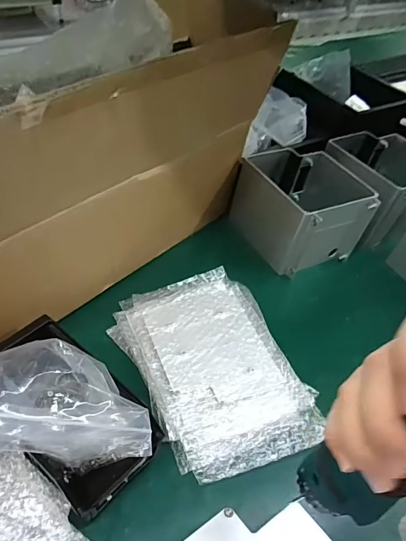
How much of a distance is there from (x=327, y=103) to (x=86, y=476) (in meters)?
0.721

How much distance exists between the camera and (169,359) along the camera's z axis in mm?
435

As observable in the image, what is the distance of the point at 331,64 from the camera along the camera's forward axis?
0.855 m

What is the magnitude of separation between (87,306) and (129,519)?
267 millimetres

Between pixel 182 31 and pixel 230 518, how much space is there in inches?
23.77

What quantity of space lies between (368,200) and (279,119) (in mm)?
225

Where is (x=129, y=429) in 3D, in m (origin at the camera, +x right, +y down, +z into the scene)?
(-0.056, 0.121, 0.271)

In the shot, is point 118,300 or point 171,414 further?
point 118,300

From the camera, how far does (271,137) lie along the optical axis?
0.752 metres

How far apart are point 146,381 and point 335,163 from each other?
438 mm

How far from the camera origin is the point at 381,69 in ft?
4.696

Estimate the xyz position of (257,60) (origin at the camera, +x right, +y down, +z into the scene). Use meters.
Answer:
(0.052, -0.221, 0.517)

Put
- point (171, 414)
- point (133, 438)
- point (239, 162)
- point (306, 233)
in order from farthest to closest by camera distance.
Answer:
point (239, 162) > point (306, 233) > point (171, 414) > point (133, 438)

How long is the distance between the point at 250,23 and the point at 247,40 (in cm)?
9.8

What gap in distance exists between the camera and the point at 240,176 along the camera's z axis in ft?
2.108

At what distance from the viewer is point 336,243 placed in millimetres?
646

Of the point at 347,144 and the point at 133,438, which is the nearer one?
the point at 133,438

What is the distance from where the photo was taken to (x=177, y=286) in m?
0.538

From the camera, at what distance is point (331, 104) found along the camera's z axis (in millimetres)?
786

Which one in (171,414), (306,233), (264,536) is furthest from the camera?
(306,233)

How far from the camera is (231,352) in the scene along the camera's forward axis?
1.495ft

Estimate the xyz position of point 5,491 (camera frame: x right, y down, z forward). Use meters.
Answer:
(-0.177, 0.196, 0.294)

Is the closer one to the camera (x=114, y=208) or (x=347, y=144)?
(x=114, y=208)
